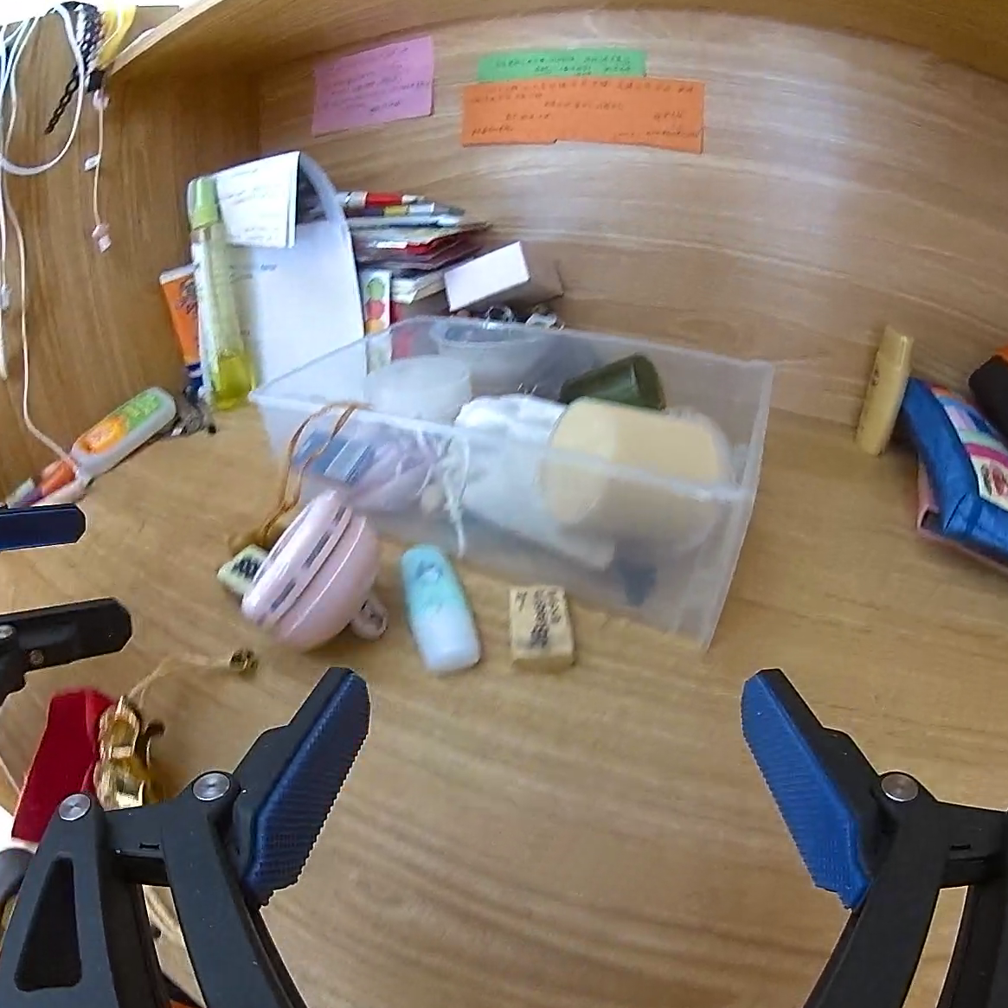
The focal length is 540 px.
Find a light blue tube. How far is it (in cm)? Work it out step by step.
Position in the image: (438, 607)
Edges: (407, 618), (466, 599)
Apparent size = √((466 - 407)² + (618 - 599)²) = 62 px
Actual size ≈ 2.6 cm
Depth = focal length × actual size / apparent size = 540 × 2.6 / 62 = 22.6 cm
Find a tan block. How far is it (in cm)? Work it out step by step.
Position in the image: (542, 629)
Edges: (509, 630), (573, 627)
Apparent size = √((573 - 509)² + (630 - 627)²) = 64 px
Actual size ≈ 2.6 cm
Depth = focal length × actual size / apparent size = 540 × 2.6 / 64 = 21.9 cm
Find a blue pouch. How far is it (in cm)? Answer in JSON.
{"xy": [985, 491], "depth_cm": 22.5}
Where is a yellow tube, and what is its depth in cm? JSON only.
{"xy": [883, 391], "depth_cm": 33.7}
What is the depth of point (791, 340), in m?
0.39
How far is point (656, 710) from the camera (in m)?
0.19
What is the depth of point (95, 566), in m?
0.24
